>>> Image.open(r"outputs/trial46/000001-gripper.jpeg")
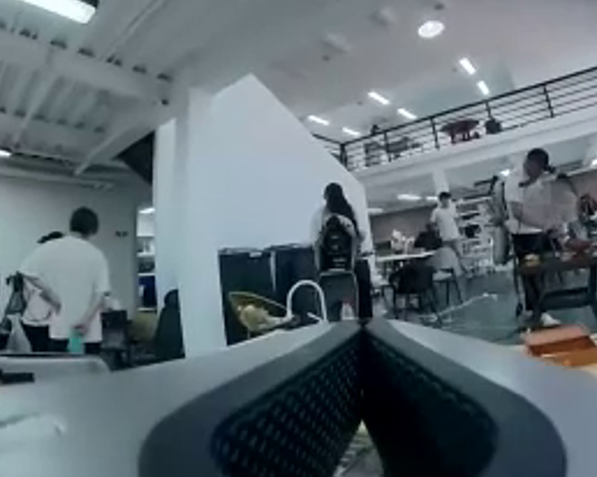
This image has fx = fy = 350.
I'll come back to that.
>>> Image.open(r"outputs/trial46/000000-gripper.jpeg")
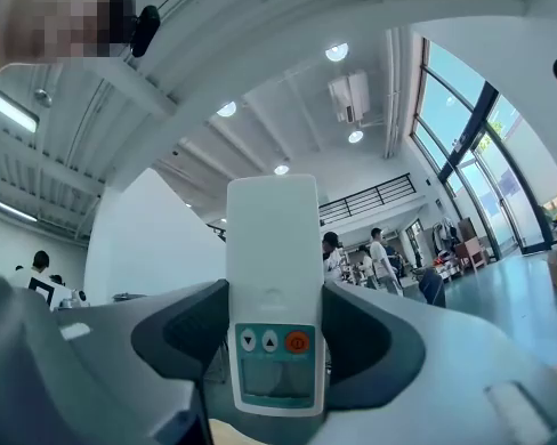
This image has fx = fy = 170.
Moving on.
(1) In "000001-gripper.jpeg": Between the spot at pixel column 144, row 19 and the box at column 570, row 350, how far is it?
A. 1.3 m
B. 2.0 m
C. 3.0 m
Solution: C. 3.0 m
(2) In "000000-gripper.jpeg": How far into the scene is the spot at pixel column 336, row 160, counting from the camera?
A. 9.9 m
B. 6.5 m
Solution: B. 6.5 m
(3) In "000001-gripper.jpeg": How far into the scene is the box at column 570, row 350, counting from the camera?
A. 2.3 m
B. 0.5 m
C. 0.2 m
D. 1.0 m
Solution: D. 1.0 m
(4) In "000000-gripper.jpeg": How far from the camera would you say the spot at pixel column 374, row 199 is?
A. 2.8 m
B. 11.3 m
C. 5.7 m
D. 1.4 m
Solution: C. 5.7 m
